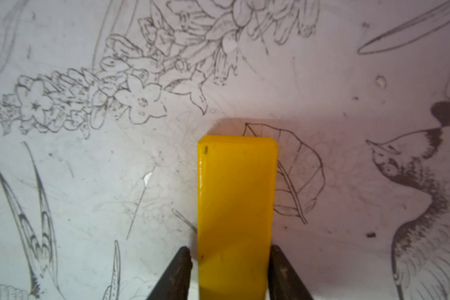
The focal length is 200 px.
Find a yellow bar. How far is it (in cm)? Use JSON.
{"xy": [236, 160], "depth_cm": 7.4}
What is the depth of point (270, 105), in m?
0.083
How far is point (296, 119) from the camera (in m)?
0.083
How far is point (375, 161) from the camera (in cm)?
8.4
